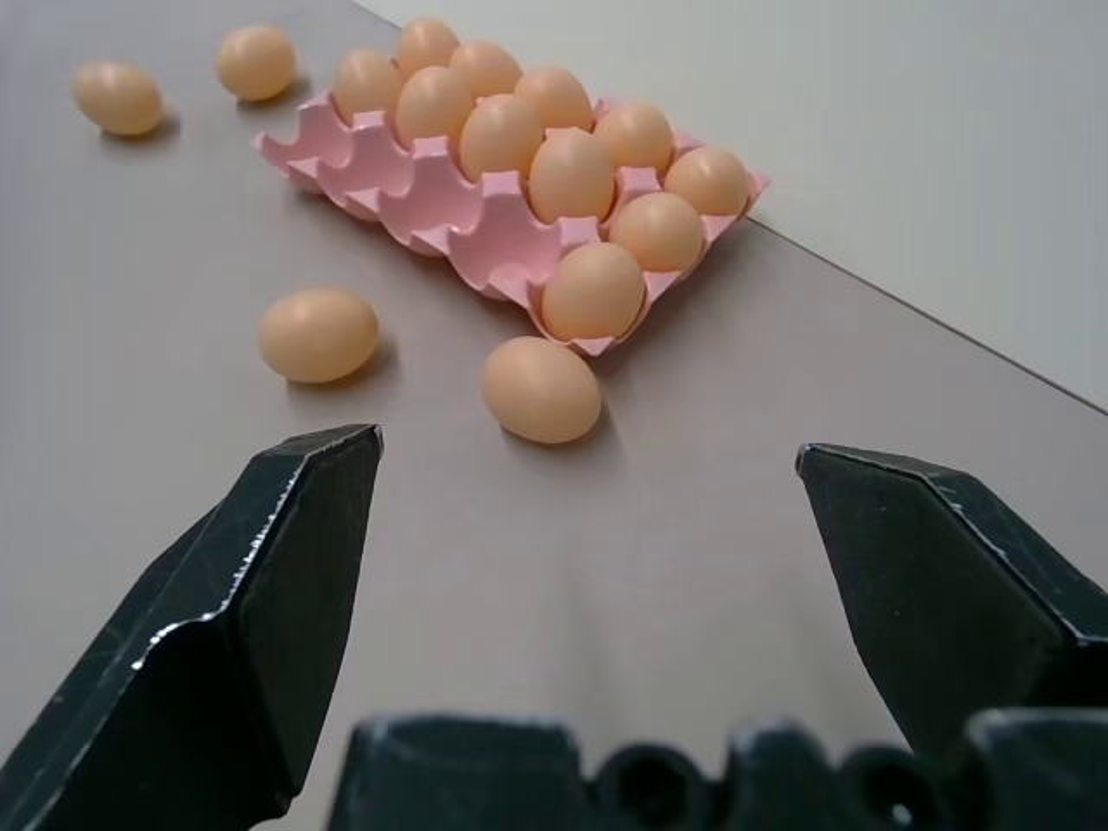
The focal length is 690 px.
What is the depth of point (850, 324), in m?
0.304
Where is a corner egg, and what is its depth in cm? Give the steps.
Position in the image: (542, 386)
Opposite edges: (483, 391), (601, 391)
Apparent size = 601 - 483 = 118 px
True size: about 4.5 cm
Depth = focal length * true size / apparent size = 690 * 4.5 / 118 = 26.3 cm
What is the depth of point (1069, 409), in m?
0.277
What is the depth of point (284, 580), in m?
0.064
